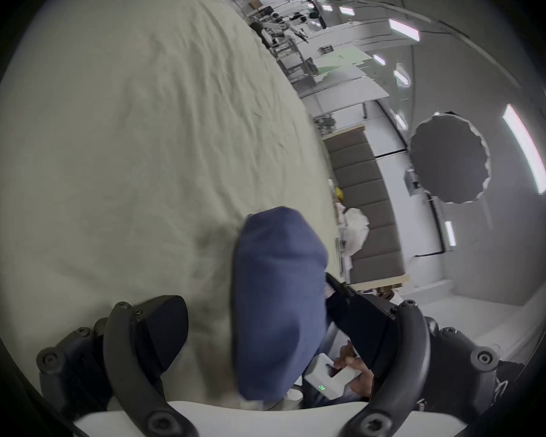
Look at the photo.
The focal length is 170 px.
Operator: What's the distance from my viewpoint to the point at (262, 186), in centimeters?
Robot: Maybe 21.2 centimeters.
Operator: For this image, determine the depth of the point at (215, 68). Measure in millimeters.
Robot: Estimated at 165 millimeters.
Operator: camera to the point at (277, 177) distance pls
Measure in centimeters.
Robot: The point at (277, 177) sits about 26.1 centimeters away.
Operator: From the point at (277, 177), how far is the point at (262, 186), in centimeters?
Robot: ~5.8 centimeters
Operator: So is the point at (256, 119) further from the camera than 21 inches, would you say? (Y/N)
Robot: N.
